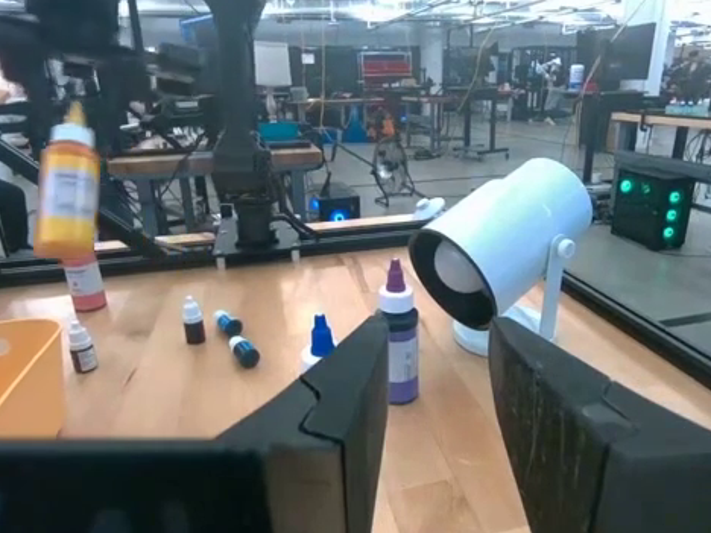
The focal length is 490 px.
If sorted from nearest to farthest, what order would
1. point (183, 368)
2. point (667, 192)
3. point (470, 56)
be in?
point (183, 368) < point (667, 192) < point (470, 56)

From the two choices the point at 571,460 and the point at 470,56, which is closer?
the point at 571,460

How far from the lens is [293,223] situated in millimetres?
771

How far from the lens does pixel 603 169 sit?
3.366 m

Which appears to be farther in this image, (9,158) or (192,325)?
(9,158)

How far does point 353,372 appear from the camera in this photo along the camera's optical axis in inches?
3.04

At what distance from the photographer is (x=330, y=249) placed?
764 mm

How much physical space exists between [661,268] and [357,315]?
98.47 inches

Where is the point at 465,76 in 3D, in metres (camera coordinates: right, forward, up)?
(0.922, 4.036, 1.585)

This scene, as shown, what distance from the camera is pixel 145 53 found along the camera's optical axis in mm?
406

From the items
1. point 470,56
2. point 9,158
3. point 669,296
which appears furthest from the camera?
point 470,56

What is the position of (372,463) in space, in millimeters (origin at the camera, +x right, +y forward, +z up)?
(3, 84, -34)

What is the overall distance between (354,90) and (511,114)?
4.424 ft

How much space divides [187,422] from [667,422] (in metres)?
0.380

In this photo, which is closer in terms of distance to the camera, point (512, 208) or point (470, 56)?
point (512, 208)

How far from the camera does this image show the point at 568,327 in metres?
0.499

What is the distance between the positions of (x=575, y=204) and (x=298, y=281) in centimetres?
36.4

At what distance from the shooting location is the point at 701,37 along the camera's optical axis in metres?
2.651

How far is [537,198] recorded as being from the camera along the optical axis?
424mm

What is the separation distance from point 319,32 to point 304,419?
4148 millimetres

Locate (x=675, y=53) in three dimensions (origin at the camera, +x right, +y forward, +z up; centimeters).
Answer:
(183.5, 265.2, 122.4)

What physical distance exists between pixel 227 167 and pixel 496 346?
628mm

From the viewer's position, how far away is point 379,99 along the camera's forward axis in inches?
157.18
